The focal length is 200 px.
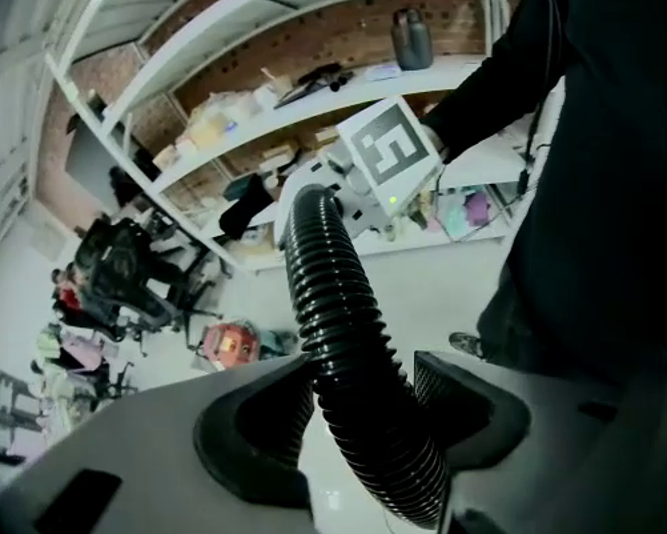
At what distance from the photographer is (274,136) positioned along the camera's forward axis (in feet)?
4.212

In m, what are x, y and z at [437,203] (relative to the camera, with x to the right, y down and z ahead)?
(0.552, -0.346, 0.956)

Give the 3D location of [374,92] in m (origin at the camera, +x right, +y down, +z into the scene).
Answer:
(0.107, -0.529, 0.478)

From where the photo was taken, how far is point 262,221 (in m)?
1.091

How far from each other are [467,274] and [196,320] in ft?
7.543

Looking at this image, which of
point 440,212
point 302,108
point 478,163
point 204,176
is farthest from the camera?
point 204,176

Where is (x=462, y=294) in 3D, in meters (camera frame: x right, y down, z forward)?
(0.761, 0.177, 1.043)

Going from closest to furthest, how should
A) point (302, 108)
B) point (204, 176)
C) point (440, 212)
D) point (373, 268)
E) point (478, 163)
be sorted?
point (302, 108)
point (478, 163)
point (440, 212)
point (373, 268)
point (204, 176)

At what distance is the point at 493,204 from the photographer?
38.73 inches

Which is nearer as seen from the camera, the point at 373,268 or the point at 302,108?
the point at 302,108

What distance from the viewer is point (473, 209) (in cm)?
103.8

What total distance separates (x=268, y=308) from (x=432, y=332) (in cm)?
115.7

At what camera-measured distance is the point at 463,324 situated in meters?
0.960

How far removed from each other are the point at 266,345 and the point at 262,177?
1010mm

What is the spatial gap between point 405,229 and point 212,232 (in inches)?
48.58

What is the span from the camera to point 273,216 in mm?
1056

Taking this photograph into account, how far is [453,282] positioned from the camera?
1099 millimetres

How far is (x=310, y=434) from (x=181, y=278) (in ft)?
4.615

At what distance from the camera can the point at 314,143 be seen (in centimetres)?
130.1

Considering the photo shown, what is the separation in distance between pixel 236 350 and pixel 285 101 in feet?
3.527

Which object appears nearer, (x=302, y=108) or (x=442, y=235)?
(x=302, y=108)

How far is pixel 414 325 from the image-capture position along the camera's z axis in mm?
1073

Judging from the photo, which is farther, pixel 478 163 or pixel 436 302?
pixel 436 302
